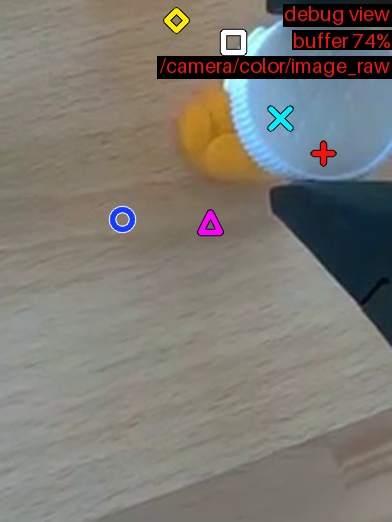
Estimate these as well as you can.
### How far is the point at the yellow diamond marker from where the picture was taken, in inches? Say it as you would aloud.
Six inches

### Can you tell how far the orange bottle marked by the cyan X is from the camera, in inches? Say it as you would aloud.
Four inches

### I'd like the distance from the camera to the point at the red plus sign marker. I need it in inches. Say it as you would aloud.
Four inches

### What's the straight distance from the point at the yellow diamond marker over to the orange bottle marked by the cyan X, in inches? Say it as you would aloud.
Three inches

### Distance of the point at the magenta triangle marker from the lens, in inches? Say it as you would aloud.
Six inches

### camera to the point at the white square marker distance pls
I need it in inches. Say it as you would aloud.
Six inches

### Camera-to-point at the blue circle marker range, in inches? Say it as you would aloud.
Six inches

